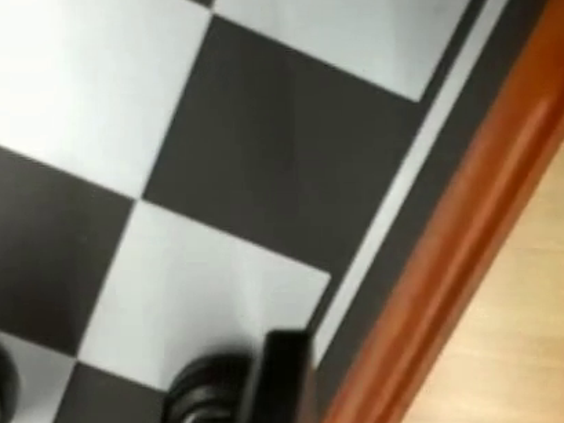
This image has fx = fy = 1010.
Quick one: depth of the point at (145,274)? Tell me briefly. 20.3 centimeters from the camera.
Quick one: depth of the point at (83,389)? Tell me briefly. 21.5 centimeters from the camera.
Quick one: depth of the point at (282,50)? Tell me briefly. 18.2 centimeters from the camera.
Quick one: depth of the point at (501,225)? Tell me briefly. 19.9 centimeters from the camera.
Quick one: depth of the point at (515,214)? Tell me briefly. 19.8 centimeters from the camera.
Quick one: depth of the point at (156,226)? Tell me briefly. 19.8 centimeters from the camera.
